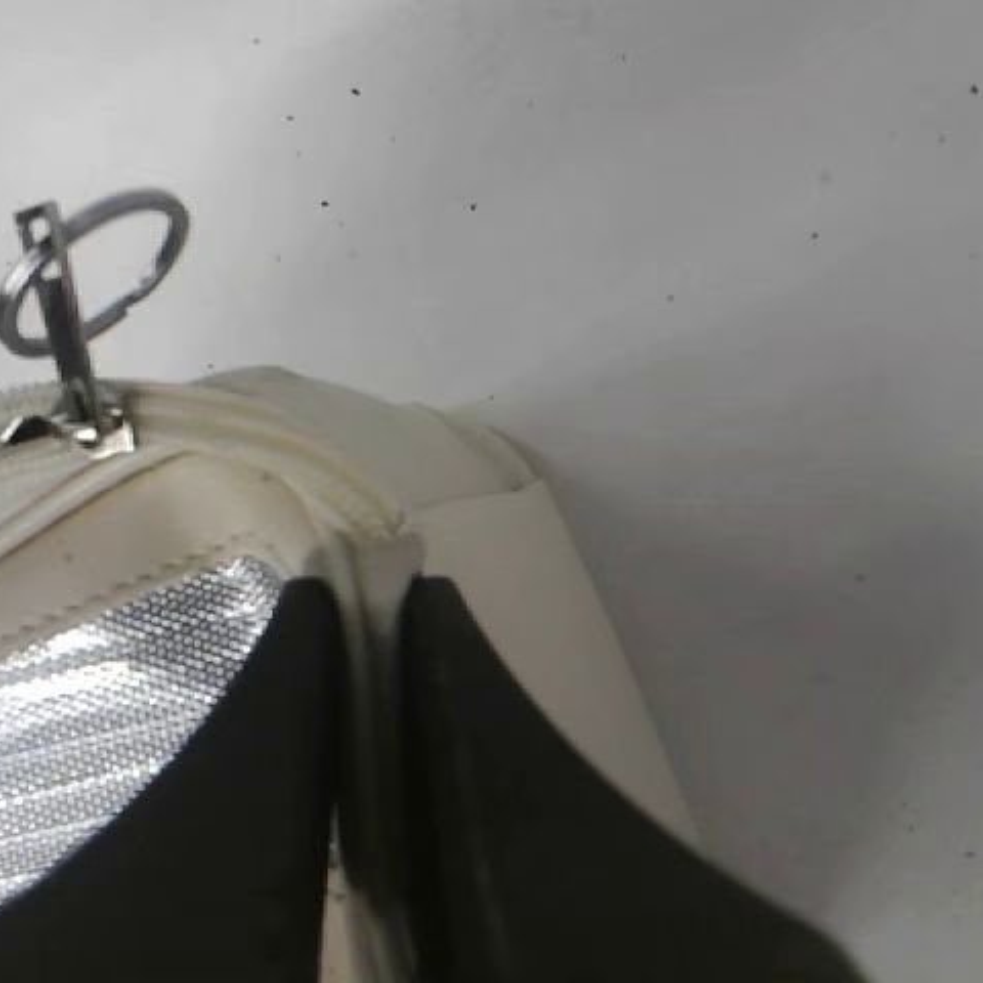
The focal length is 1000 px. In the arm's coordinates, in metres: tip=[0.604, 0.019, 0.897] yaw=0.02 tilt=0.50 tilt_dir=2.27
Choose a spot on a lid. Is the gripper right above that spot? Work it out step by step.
Lid: pixel (375, 617)
Where the gripper would land: (526, 541)
Offset right in the picture ~ 0.003 m
Offset up in the picture ~ 0.008 m (measured in the arm's xy plane; from this camera angle, the point appears below the landing spot)
Picture right, in the arm's axes = (cos(yaw), sin(yaw)) = (cos(0.02), sin(0.02)) = (1.000, 0.020)
Picture up, in the arm's axes = (-sin(yaw), cos(yaw)) = (-0.020, 1.000)
Move = offset right * picture right + offset up * picture up = 0.003 * (1.000, 0.020) + 0.008 * (-0.020, 1.000) = (0.003, 0.008) m
Goal = tip + move = (0.604, 0.019) + (0.003, 0.008) = (0.607, 0.027) m
Distance to move = sqrt(0.003**2 + 0.008**2) = 0.009 m
Lined up (within 0.02 m)? 0.009 < 0.02, so yes
